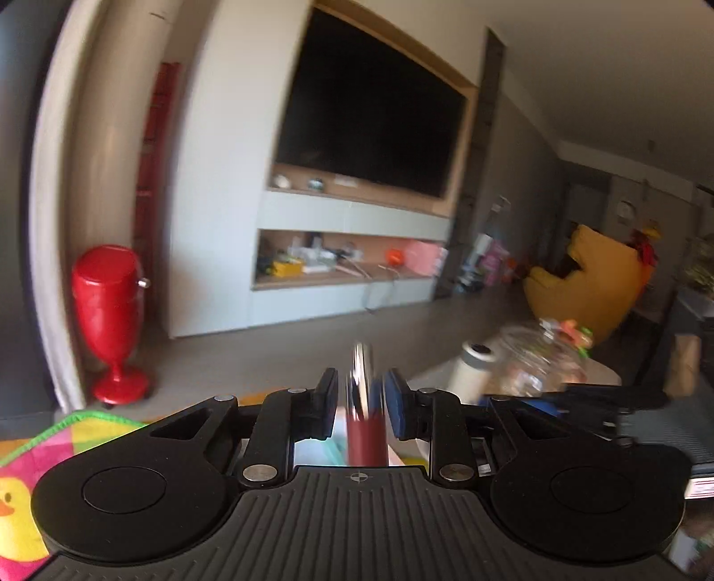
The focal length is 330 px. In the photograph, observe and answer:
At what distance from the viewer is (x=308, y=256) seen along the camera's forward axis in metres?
2.224

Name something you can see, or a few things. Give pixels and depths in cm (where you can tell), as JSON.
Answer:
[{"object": "colourful mat", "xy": [40, 452]}, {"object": "dark red bottle", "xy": [366, 436], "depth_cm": 12.0}]

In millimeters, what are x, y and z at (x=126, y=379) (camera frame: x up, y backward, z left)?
(-319, -1017, 877)

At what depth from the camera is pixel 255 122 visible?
1374mm

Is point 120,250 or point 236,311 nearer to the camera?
point 120,250

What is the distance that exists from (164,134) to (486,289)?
12.094ft

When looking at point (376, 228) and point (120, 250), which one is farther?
point (376, 228)

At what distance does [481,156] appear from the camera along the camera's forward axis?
2798mm

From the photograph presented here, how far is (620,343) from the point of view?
10.576 feet

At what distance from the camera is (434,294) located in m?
2.980

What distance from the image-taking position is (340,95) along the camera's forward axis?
5.547ft

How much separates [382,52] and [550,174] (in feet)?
13.036

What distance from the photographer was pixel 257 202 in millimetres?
1559

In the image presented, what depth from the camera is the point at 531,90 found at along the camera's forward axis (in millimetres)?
3264

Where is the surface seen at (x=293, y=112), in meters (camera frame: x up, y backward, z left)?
(0.964, -1.559, 0.338)

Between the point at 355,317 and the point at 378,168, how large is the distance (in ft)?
3.365

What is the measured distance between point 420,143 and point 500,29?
1.679 meters
